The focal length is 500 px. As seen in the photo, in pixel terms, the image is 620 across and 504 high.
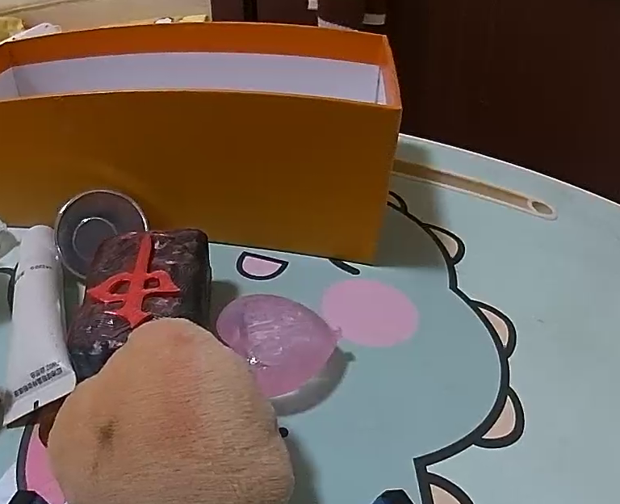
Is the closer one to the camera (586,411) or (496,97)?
(586,411)

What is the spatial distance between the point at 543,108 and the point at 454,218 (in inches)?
23.37

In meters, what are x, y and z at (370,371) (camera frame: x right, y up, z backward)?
(0.020, -0.037, -0.156)

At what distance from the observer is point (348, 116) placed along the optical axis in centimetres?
16.0

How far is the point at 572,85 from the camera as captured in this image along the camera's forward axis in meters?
0.66

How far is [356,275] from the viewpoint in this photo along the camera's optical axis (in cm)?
19.4

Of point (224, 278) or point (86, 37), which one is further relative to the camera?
point (86, 37)

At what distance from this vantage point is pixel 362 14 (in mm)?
626

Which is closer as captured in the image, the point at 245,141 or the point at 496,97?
the point at 245,141

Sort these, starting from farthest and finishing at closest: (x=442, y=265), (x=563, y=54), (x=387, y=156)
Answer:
(x=563, y=54), (x=442, y=265), (x=387, y=156)

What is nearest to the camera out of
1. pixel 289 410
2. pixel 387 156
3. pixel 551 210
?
pixel 289 410

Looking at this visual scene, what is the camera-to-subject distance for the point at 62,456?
9.1 cm

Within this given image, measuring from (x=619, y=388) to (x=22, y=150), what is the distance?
257 mm

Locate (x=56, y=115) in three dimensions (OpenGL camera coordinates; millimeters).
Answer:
(-93, 58, -170)

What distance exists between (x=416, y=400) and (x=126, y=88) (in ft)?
0.82

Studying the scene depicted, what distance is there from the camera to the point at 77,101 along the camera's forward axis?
16.5cm

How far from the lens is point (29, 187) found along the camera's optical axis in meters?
0.20

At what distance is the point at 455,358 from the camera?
164mm

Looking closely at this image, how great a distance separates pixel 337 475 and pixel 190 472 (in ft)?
0.17

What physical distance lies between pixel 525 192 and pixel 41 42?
1.000 ft

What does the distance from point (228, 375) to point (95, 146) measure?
0.397ft

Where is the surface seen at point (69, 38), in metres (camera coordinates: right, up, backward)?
(-0.139, 0.143, -0.267)

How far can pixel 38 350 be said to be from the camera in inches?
5.23
